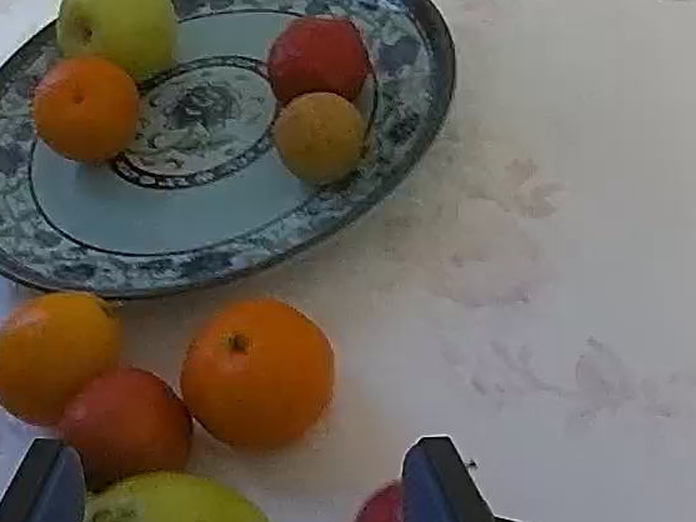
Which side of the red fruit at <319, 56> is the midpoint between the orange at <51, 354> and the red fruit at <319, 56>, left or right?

Left.

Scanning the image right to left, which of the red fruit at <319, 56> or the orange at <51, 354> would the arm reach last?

The orange.

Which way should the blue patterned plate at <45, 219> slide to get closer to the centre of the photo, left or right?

Right.

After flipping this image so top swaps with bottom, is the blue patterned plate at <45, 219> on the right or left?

Left.

